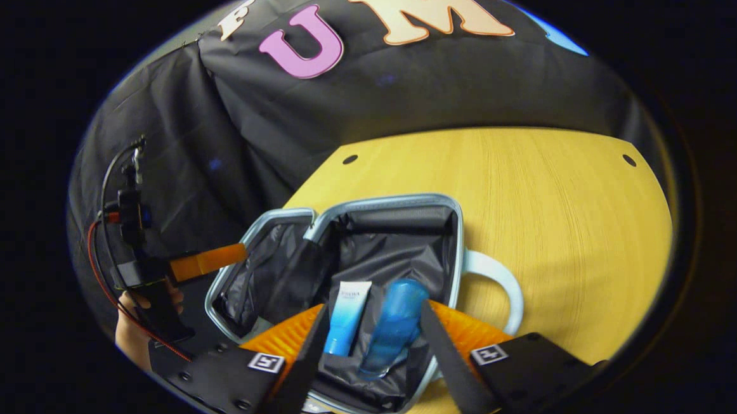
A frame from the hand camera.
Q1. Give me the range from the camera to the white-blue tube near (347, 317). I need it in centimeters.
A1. I'd estimate 25.5 centimeters.

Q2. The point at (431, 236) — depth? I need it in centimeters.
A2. 30.1 centimeters or so.

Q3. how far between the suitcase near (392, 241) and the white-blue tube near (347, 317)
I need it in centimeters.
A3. 15.7 centimeters or so.

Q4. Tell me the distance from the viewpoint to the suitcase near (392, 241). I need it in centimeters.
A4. It's roughly 33.4 centimeters from the lens.

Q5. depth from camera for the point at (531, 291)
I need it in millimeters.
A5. Roughly 185 millimeters.

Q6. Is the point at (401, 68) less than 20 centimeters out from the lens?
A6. nope

